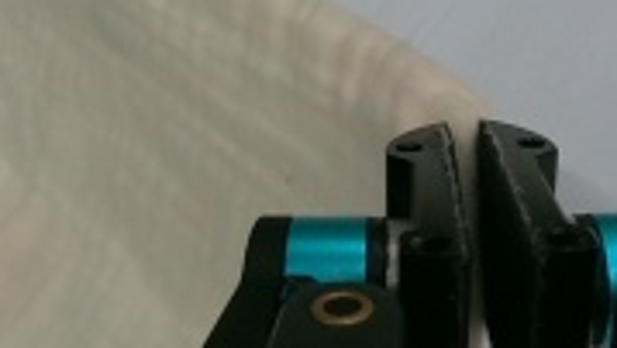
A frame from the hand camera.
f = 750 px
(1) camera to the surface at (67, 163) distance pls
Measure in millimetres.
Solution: about 220mm
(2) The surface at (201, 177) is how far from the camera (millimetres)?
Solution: about 194mm
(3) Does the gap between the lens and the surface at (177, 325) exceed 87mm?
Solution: yes
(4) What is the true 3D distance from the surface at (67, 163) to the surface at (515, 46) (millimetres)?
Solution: about 129mm
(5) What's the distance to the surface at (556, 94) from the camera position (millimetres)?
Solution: about 184mm
